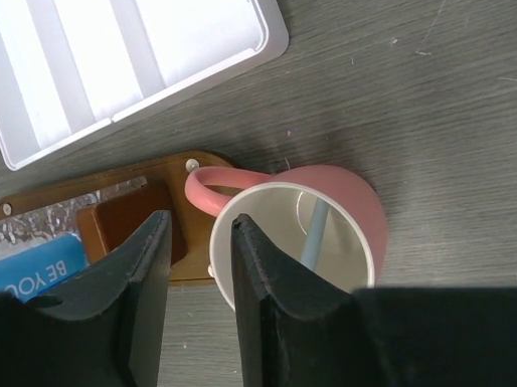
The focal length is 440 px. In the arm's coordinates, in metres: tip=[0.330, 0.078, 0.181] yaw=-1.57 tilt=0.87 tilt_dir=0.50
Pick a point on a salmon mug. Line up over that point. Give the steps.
Salmon mug: pixel (355, 213)
Where the gripper would land: (302, 176)
Error right in the picture ≈ 0.037 m
Error up in the picture ≈ -0.010 m
Picture right, in the arm's axes = (cos(yaw), sin(yaw)) = (cos(-1.57), sin(-1.57)) = (0.001, -1.000)
Picture up, in the arm's axes = (-sin(yaw), cos(yaw)) = (1.000, 0.001)
Move = error right × picture right + error up × picture up = 0.037 × (0.001, -1.000) + (-0.010) × (1.000, 0.001) = (-0.010, -0.037) m
New position = tip + move = (0.330, 0.078) + (-0.010, -0.037) = (0.320, 0.041) m
Distance to move = √((-0.010)² + (-0.037)²) = 0.038 m
Lined up before moving (within 0.02 m)? 0.038 ≥ 0.02, so no
